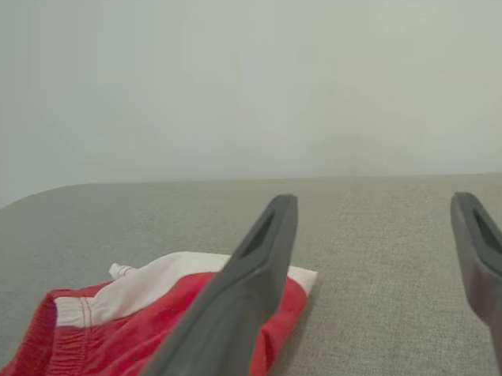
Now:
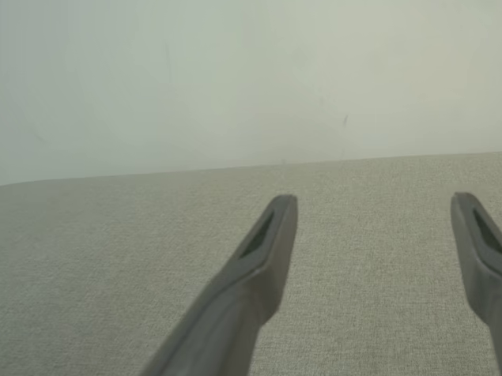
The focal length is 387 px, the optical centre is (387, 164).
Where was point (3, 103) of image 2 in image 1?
[76, 102]
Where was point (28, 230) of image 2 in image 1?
[79, 245]
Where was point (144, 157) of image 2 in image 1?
[207, 160]
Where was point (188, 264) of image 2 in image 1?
hidden
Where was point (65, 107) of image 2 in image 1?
[132, 107]
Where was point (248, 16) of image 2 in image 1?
[314, 9]
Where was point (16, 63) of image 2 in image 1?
[87, 62]
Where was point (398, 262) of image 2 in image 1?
hidden
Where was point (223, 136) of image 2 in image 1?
[285, 140]
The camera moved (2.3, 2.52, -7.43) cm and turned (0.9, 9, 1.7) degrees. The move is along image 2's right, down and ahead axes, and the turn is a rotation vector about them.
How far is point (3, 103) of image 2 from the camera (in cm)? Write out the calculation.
In image 1: (76, 102)
Lens distortion: too large to triangulate
Depth ≈ 64.4 cm
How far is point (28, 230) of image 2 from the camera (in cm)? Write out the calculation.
In image 1: (79, 245)
Lens distortion: too large to triangulate
Depth ≈ 38.8 cm
